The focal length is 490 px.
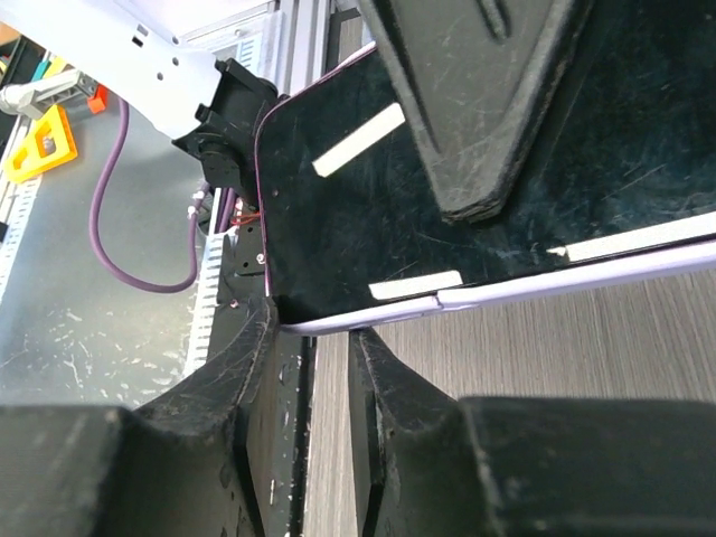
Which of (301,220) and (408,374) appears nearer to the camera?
(408,374)

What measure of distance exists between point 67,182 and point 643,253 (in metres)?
0.762

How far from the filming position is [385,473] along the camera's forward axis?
0.061 m

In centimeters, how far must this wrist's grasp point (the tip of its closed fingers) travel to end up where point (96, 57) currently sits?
30.1

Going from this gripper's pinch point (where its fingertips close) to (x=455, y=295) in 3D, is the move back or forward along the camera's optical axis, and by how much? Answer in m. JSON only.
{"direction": "back", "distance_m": 0.044}

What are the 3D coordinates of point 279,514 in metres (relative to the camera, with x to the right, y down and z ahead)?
(-0.065, 0.200, 0.388)

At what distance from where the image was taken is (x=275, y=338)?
12.7 centimetres

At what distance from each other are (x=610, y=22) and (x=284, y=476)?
39.1 centimetres

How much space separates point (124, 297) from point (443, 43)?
1.745 feet

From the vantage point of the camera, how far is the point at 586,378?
35.2 cm

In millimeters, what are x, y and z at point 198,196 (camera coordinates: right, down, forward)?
(-186, -84, 552)

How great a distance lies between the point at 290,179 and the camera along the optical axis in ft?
0.476

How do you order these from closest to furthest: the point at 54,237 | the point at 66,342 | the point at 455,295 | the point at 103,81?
the point at 455,295 → the point at 103,81 → the point at 66,342 → the point at 54,237

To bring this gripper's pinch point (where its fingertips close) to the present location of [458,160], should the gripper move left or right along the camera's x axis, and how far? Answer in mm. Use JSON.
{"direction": "right", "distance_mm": 34}

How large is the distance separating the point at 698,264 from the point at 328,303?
0.260 ft

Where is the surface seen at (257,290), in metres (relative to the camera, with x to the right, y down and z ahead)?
(-0.101, 0.022, 0.477)

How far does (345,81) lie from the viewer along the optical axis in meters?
0.137

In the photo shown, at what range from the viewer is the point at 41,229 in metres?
0.653

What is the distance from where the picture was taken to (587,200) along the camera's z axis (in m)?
0.092

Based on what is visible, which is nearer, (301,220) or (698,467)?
(698,467)

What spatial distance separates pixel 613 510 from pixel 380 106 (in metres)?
0.112

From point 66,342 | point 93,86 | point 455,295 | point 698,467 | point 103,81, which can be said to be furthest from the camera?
point 93,86

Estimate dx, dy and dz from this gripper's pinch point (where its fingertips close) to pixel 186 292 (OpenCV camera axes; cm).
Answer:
(-17.2, 0.9, 36.2)

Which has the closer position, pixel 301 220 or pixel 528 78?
pixel 528 78

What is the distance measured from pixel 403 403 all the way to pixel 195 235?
49.9cm

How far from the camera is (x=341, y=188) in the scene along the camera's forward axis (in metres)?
0.132

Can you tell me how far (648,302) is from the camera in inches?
14.06
